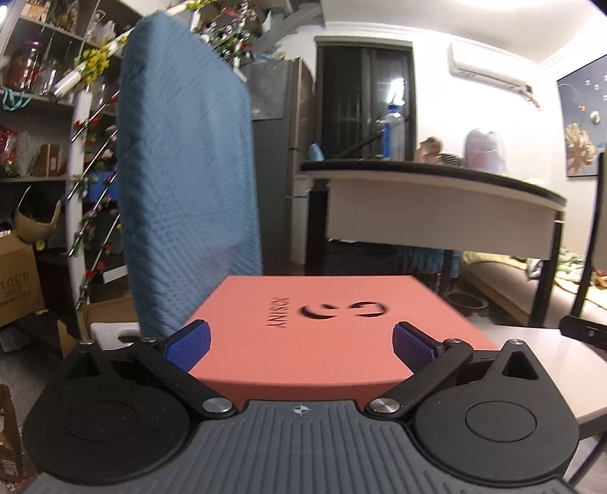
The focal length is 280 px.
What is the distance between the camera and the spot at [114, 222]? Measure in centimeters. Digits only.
82.8
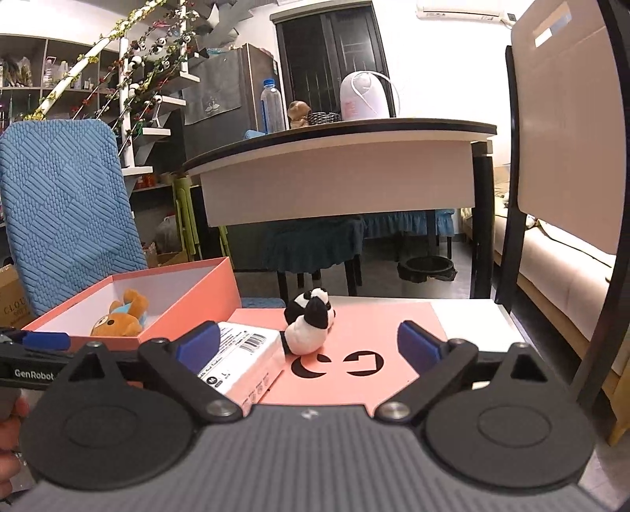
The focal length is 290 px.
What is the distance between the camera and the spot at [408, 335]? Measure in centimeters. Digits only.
11.6
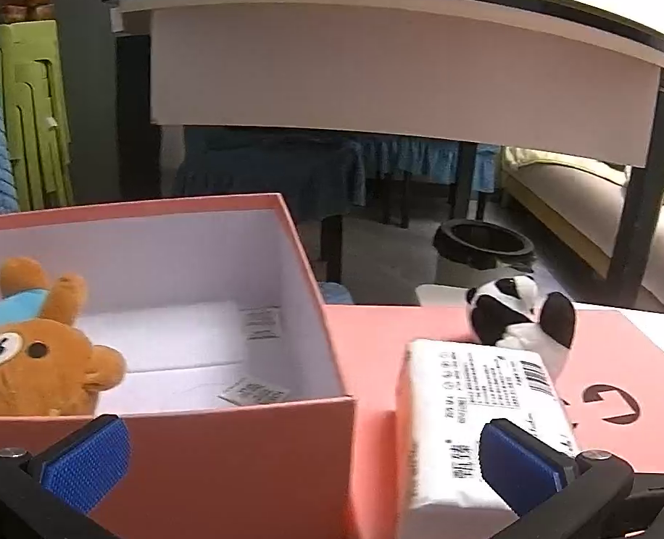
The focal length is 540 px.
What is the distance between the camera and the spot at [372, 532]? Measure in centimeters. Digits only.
24.3
